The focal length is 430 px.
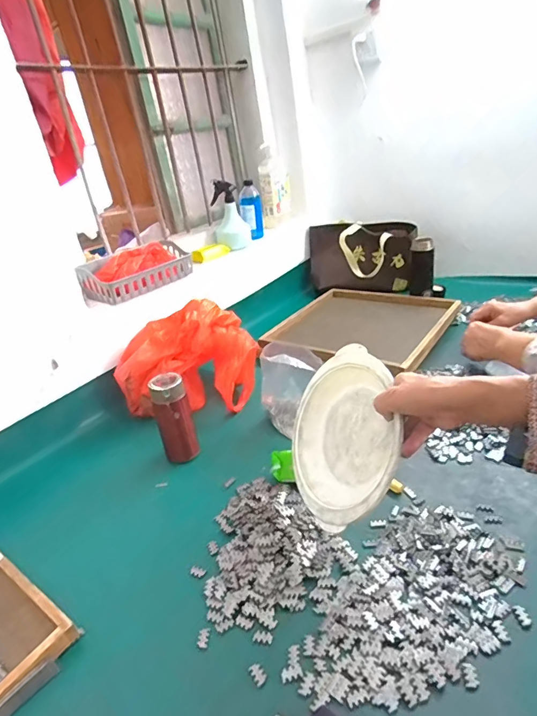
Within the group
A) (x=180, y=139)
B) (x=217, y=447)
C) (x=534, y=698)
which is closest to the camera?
(x=534, y=698)

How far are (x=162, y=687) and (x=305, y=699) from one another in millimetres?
154

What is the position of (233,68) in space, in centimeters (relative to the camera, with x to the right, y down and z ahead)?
(-10.4, -87.0, 129.0)

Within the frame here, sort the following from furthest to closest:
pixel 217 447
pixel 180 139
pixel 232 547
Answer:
pixel 180 139 → pixel 217 447 → pixel 232 547

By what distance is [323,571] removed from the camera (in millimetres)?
554

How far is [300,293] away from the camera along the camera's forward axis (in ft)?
4.850

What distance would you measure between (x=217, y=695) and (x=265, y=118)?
56.40 inches

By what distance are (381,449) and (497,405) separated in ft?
0.542

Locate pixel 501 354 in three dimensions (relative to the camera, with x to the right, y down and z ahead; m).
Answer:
(0.446, -0.007, 0.822)

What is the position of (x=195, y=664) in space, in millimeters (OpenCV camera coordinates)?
(-81, 341, 477)

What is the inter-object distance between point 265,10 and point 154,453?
1.260 m

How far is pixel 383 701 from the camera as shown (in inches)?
16.59

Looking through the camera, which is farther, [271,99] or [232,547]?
[271,99]

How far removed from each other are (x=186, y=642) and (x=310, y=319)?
86.7 centimetres

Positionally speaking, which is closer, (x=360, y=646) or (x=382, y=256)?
(x=360, y=646)

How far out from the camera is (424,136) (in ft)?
4.382

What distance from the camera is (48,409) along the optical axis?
0.893 metres

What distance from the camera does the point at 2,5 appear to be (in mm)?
868

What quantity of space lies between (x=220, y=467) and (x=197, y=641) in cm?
44.1

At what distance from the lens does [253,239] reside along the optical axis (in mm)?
1290

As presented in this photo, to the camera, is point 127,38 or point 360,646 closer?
point 360,646

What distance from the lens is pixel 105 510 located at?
70.2cm

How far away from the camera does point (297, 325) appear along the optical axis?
118.6 centimetres
